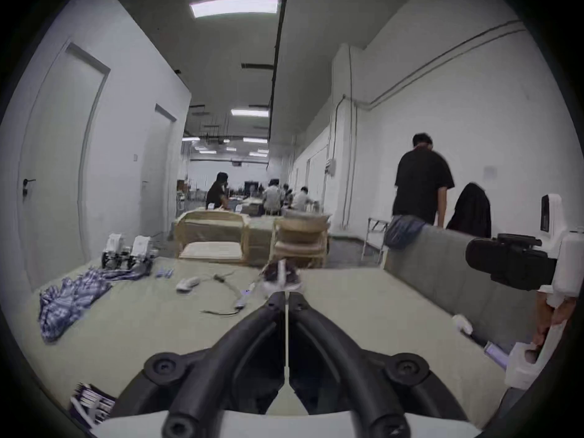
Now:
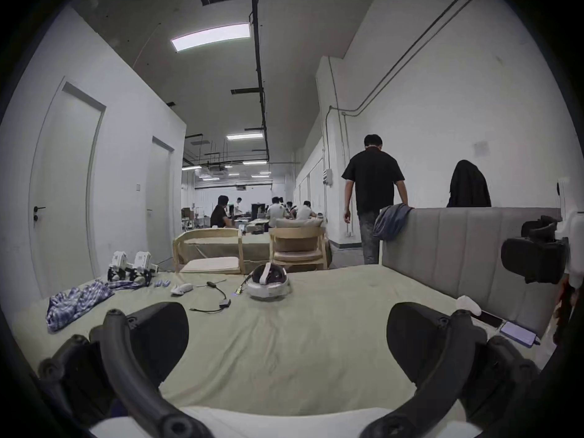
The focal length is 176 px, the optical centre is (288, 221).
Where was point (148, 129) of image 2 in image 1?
[153, 96]
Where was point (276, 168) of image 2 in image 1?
[275, 148]
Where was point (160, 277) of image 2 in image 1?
[160, 264]
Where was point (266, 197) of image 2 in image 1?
[261, 176]
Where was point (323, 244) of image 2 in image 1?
[325, 239]
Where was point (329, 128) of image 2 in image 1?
[339, 117]
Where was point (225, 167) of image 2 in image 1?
[224, 141]
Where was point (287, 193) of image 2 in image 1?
[282, 175]
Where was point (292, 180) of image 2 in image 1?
[290, 163]
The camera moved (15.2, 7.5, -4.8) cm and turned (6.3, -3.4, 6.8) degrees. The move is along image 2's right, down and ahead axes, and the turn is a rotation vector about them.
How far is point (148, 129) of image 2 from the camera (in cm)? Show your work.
Same point in image 1: (153, 96)
Lens distortion: too large to triangulate
Depth ≈ 204.7 cm
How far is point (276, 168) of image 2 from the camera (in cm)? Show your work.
Same point in image 1: (275, 148)
Lens distortion: small
With the camera's turn undone = (275, 148) rotated by (-6.3, 3.4, -6.8) degrees = (279, 171)
Shift in x = 279 - 276 = 3 px, too small to triangulate
Depth ≈ 710.7 cm
